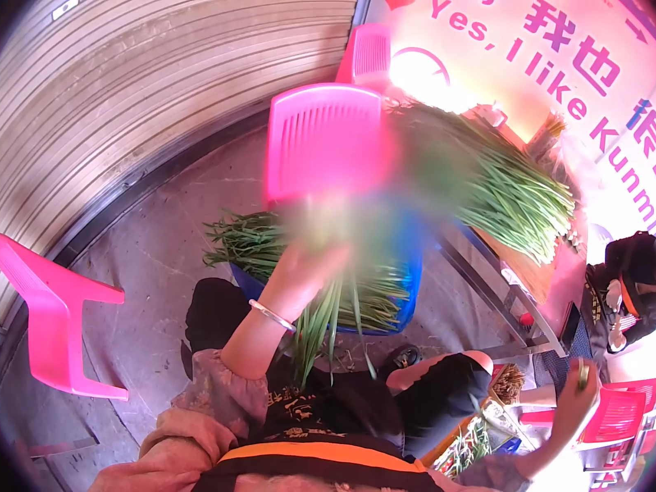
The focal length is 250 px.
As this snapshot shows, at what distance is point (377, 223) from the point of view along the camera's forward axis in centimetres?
60.4

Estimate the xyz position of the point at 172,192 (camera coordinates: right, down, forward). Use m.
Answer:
(-0.707, -0.241, 0.969)

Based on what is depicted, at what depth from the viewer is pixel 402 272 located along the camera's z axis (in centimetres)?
61.9

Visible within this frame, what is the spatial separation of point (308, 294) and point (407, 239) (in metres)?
0.404

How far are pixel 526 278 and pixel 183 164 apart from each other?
4.411 ft

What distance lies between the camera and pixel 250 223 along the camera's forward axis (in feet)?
1.946

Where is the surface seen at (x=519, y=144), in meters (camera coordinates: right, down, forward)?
(0.825, -0.439, 0.789)

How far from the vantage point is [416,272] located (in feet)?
1.950

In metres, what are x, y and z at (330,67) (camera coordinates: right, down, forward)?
(0.004, -0.980, 1.134)

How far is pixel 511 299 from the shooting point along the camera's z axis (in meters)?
0.626

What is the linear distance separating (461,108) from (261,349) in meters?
1.278

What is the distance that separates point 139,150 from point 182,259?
0.498 m

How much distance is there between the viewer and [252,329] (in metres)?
0.247

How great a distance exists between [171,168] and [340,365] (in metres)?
1.082

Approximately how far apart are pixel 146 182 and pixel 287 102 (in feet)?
2.812

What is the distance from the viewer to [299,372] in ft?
1.354

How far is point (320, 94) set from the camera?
469mm

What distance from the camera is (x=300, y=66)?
106.8cm
